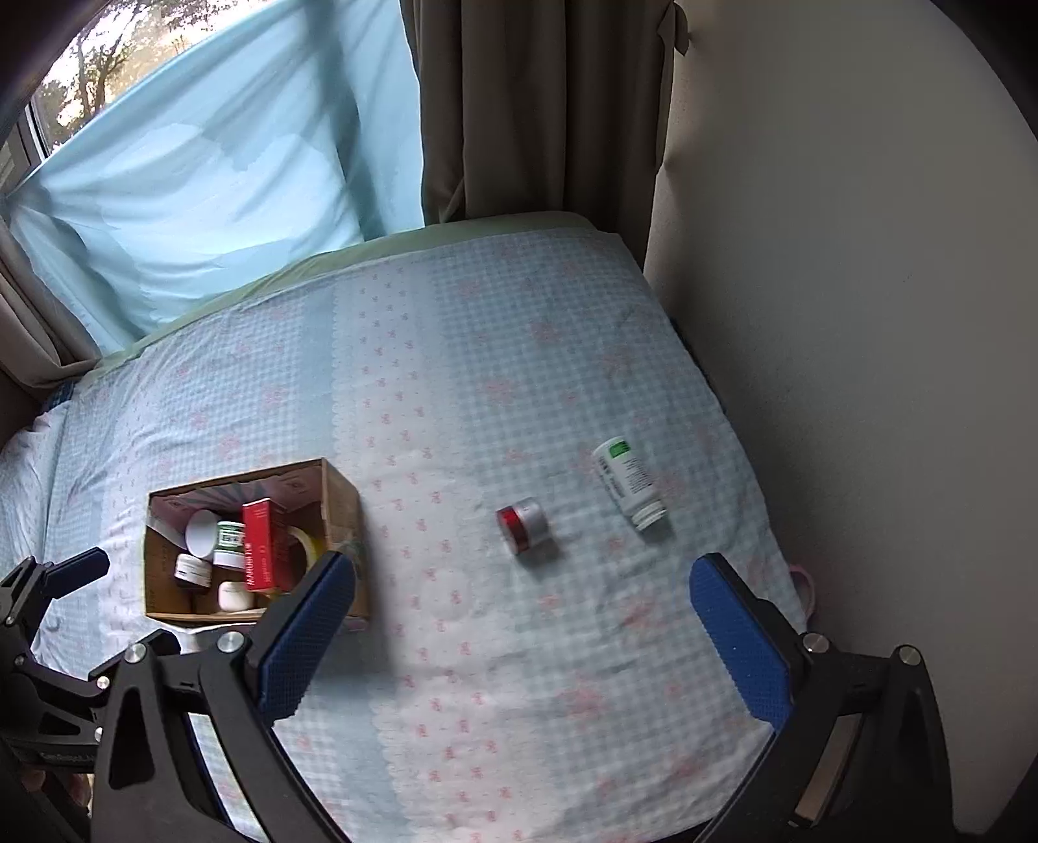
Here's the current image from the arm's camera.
wondering how long the white bottle at x=630, y=484 is
11.0 cm

How wide does the red-lidded jar at x=523, y=526 measure?
4.9 cm

Tell me how wide the white bottle at x=630, y=484 is.
4.7 cm

